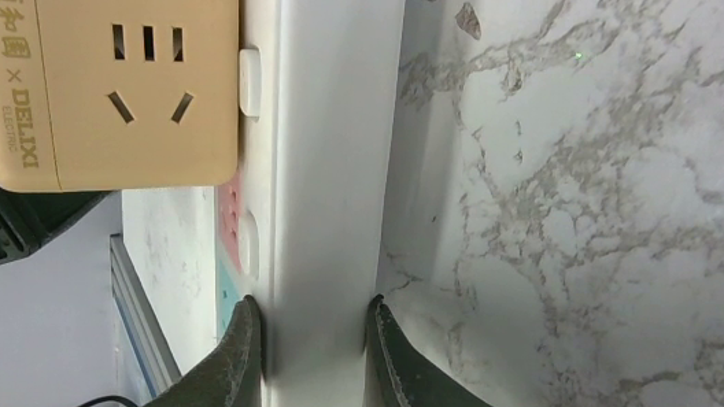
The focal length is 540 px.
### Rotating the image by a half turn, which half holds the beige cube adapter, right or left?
Right.

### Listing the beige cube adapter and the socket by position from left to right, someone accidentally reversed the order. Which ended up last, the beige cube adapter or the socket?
The beige cube adapter.

